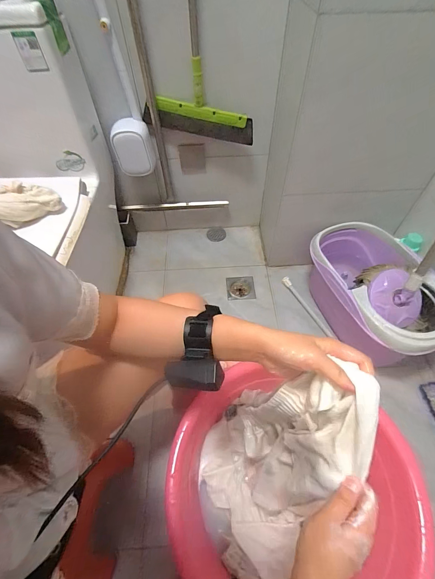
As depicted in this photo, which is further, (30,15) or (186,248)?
(186,248)

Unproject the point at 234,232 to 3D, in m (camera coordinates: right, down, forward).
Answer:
(0.070, -0.240, 1.150)

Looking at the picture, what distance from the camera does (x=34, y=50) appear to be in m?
0.53

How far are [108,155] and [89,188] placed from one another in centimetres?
16.4

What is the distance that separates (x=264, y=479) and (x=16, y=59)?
93.0cm

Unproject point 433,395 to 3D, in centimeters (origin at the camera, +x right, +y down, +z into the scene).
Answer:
(57.4, 28.0, 74.0)

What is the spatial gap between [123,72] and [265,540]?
3.615 feet

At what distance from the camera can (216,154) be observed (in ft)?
2.89

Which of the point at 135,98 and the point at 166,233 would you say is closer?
the point at 135,98

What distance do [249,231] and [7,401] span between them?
1010mm

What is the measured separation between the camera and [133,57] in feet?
2.10

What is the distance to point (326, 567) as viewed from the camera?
0.864ft

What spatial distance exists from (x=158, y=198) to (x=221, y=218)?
252mm

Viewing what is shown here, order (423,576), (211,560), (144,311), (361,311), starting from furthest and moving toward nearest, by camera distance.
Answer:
1. (361,311)
2. (211,560)
3. (423,576)
4. (144,311)

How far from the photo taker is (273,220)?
3.271ft

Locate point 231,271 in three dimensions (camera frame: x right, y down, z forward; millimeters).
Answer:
(54, -67, 1035)

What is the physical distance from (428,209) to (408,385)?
527 millimetres

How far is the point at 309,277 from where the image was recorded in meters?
1.00

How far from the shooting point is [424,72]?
0.60 metres

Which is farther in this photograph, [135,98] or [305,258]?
[305,258]

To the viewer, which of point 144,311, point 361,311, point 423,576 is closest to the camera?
point 144,311

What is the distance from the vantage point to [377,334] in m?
0.67

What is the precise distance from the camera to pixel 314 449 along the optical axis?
0.34 meters
